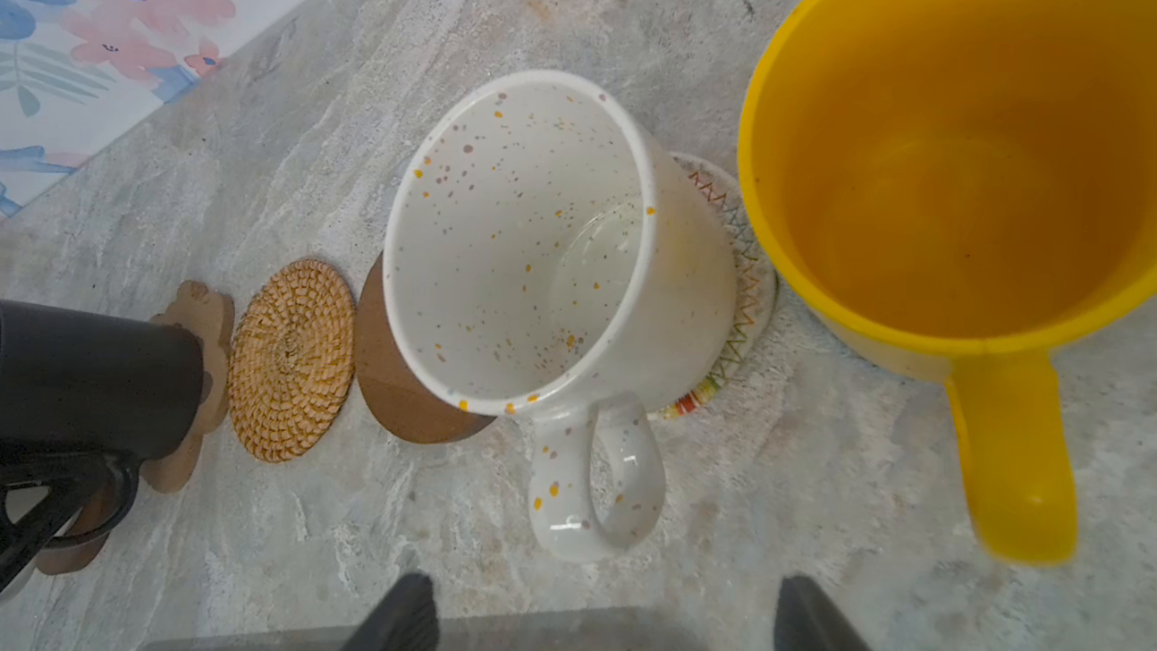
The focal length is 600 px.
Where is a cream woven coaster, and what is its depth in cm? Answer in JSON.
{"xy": [288, 379], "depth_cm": 34.3}
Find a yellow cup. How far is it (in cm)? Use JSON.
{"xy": [992, 133], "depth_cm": 18.5}
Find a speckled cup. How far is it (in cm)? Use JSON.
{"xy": [556, 263], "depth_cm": 25.4}
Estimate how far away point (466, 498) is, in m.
0.273
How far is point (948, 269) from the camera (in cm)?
18.8
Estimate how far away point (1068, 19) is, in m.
0.125
